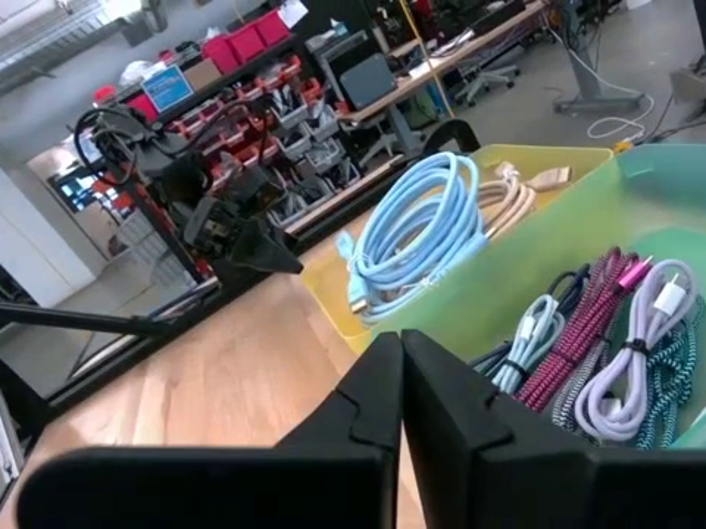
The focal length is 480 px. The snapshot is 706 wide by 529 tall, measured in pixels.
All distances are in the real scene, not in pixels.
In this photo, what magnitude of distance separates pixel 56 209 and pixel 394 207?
19.494ft

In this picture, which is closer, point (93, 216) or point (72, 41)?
point (72, 41)

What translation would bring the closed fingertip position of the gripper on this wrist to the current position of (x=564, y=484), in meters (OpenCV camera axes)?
(0.007, -0.001, -0.071)

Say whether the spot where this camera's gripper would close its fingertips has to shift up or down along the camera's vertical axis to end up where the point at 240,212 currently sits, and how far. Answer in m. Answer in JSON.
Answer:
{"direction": "up", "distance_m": 0.081}

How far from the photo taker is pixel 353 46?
2191mm

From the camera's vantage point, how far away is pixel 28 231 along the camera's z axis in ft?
17.02

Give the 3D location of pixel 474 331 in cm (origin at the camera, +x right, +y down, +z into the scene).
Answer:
(8.8, 4.9, 34.5)

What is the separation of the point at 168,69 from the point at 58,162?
3864mm

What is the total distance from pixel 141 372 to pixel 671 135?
2494mm

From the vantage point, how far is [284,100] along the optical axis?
2.24 m

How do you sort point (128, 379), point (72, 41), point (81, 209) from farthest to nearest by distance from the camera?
point (81, 209)
point (72, 41)
point (128, 379)

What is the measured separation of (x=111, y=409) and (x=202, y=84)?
1.87 metres

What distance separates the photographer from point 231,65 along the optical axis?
2.17 meters

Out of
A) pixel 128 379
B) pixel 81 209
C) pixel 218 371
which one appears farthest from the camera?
pixel 81 209

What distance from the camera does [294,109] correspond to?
224.3 centimetres

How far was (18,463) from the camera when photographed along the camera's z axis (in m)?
0.61

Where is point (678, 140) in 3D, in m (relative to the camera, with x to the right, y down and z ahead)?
(1.495, -0.571, 2.174)

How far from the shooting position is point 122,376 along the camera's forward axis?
71.1 centimetres

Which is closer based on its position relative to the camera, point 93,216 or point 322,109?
point 322,109

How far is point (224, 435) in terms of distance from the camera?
43.6cm

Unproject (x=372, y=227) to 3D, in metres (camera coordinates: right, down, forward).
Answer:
(0.019, -0.035, 0.452)

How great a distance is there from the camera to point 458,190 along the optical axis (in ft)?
1.26

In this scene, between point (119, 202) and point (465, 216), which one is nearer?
point (465, 216)

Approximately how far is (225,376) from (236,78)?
194.0cm

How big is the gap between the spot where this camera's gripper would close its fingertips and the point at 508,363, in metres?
0.21

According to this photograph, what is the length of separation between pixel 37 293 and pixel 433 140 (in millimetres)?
5921

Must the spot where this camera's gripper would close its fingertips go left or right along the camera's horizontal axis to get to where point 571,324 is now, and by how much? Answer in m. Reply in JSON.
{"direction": "right", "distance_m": 0.124}
